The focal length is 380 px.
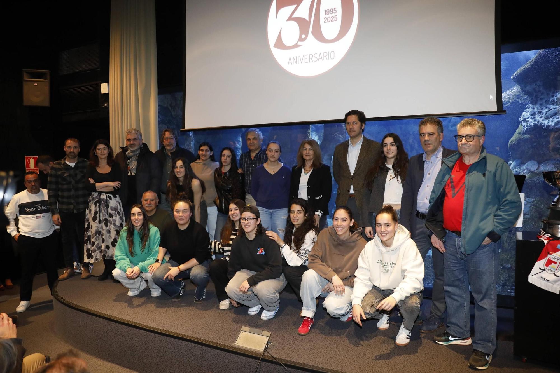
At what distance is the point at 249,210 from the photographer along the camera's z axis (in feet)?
10.1

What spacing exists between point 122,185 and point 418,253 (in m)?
3.15

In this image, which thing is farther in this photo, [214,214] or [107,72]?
[107,72]

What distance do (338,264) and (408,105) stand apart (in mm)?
1725

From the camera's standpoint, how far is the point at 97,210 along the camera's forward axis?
12.9 ft

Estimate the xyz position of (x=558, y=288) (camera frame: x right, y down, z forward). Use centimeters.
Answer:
(157, 58, 214)

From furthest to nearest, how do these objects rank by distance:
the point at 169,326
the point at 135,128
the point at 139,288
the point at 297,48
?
1. the point at 135,128
2. the point at 297,48
3. the point at 139,288
4. the point at 169,326

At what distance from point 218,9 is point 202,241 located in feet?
9.56

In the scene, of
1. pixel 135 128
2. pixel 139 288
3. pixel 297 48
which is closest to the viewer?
pixel 139 288

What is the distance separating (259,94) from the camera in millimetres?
4375

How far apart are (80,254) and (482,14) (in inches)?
187

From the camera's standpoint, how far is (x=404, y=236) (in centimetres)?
257

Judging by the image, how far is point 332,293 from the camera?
9.14ft

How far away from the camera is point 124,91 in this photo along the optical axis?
17.5 feet

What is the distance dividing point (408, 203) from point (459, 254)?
567 millimetres

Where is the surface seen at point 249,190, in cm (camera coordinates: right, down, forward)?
(-33, 4, 404)

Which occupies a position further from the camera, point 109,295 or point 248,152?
point 248,152

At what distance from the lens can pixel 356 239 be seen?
9.49ft

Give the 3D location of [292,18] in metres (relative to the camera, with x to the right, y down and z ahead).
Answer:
(0.13, -1.83, 4.11)

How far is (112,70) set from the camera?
5402mm

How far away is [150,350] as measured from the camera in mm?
2682

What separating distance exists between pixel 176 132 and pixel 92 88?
56.8 inches

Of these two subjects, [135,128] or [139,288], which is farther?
[135,128]
